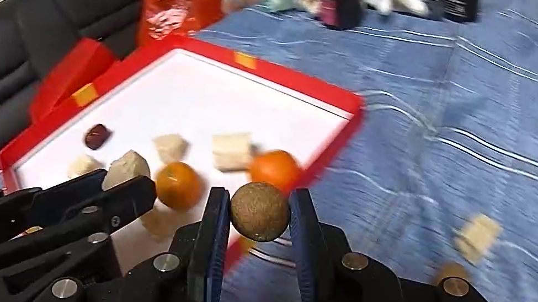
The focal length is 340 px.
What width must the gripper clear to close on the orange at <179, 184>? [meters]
0.034 meters.
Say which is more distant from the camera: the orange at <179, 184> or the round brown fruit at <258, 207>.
The orange.
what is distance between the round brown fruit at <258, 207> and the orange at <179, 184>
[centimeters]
12.5 centimeters.
